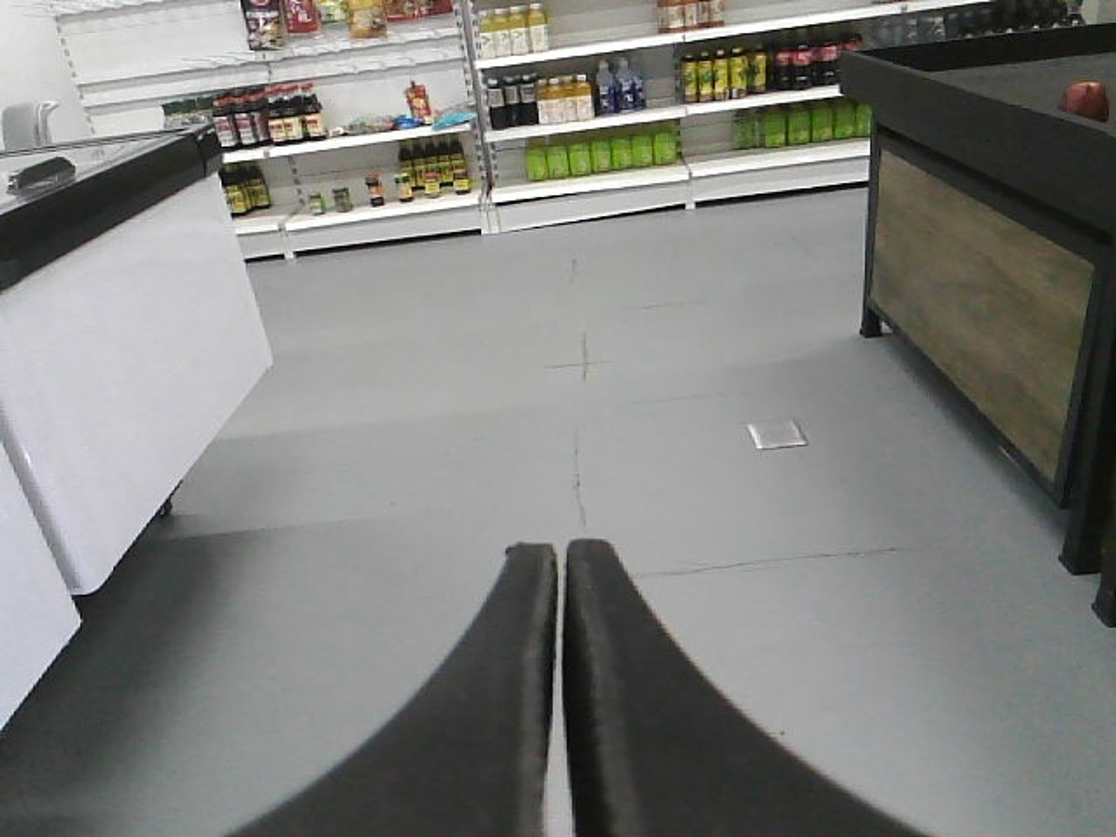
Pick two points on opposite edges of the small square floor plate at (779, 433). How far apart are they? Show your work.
Real size ≈ 11.2 cm
Edge pixels: (752, 437), (800, 431)
Size in pixels = √((800 - 752)² + (437 - 431)²) = 48 px
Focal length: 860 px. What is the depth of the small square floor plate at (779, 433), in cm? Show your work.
Depth = focal length × real size / size in pixels = 860 × 11.2 / 48 = 200.7 cm
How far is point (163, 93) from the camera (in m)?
4.08
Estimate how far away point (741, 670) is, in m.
1.37
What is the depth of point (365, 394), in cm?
250.2
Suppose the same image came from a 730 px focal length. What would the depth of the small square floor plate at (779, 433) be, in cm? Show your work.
Depth = focal length × real size / size in pixels = 730 × 11.2 / 48 = 170.3 cm
